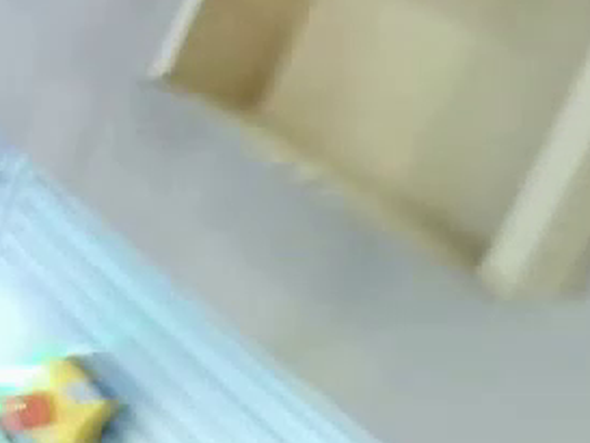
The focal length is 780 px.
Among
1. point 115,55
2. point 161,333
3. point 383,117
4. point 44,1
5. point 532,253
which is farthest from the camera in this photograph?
point 161,333

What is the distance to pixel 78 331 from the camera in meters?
0.79

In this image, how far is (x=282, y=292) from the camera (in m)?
0.48

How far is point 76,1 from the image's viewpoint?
612 mm

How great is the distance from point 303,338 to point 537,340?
145 mm

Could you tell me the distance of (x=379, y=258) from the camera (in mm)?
446

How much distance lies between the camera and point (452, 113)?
42.5 centimetres

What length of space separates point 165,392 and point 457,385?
37.5 centimetres

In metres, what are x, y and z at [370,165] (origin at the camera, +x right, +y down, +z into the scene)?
(0.043, -0.033, 0.451)

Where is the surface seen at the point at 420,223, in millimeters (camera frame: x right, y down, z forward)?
(63, 1, 396)

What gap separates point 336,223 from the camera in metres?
0.46

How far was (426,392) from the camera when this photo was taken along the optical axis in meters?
0.42

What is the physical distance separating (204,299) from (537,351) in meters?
0.23

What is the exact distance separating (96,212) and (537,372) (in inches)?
13.64

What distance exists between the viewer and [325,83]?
474 millimetres

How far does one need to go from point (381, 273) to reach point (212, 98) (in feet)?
0.47

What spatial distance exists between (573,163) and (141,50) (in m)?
0.36

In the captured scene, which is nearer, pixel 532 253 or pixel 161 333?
pixel 532 253

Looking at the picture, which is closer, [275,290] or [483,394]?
[483,394]

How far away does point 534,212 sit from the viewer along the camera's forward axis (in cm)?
31.0

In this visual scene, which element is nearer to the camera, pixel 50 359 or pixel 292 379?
pixel 292 379

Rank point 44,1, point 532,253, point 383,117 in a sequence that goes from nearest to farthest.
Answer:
1. point 532,253
2. point 383,117
3. point 44,1

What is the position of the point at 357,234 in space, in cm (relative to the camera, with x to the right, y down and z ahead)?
(3.6, 0.7, 45.4)
